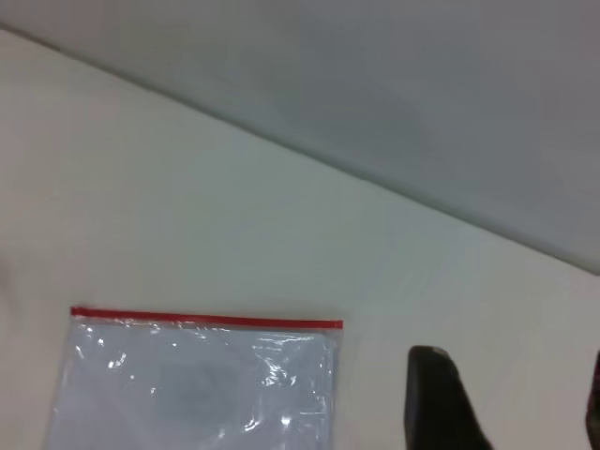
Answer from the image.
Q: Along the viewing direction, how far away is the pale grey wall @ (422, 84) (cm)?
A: 52.1 centimeters.
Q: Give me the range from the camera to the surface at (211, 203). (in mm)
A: 730 millimeters.
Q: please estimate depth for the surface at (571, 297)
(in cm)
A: 66.5 centimeters.
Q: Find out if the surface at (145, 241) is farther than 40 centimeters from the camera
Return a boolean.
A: True
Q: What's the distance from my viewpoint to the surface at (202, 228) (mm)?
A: 718 millimeters.
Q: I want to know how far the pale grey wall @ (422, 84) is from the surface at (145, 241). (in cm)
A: 38.7 centimeters.
